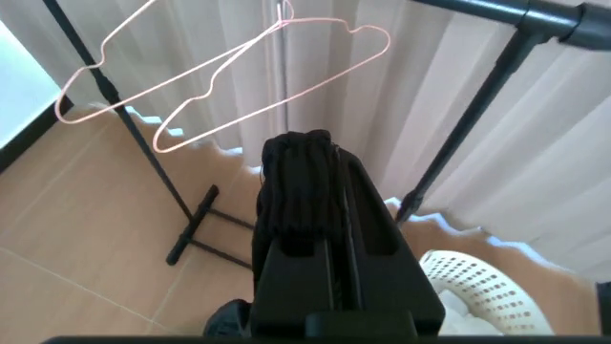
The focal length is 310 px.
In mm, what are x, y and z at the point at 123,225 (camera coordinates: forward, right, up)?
(1421, -835, -247)

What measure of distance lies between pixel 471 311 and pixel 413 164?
0.621 m

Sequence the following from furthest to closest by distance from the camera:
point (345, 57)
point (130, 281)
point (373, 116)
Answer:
point (130, 281)
point (373, 116)
point (345, 57)

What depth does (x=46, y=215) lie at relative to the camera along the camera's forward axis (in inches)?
56.28

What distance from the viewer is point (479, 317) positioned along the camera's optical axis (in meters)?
1.185

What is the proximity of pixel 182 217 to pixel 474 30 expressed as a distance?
1.330 metres

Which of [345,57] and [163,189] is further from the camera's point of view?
[163,189]

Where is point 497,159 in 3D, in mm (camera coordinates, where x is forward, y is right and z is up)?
(1017, 635, 44)

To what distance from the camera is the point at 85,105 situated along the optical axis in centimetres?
176.8

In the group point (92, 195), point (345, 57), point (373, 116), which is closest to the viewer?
point (345, 57)

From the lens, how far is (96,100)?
1.723 metres

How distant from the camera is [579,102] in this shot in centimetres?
74.7

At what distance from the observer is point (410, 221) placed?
1.471 metres

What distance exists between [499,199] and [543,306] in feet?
1.864

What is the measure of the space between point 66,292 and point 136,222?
374 millimetres

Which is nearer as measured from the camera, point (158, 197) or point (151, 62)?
point (151, 62)

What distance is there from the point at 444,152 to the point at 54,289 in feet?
5.123

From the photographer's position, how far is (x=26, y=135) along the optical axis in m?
1.567

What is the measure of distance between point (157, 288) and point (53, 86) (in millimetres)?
1219

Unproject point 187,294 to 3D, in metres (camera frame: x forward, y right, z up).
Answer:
(1.278, -0.484, -0.506)

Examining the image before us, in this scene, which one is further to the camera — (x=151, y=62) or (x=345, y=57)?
(x=151, y=62)

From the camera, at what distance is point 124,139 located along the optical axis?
1681 mm

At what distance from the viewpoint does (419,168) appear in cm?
122.5
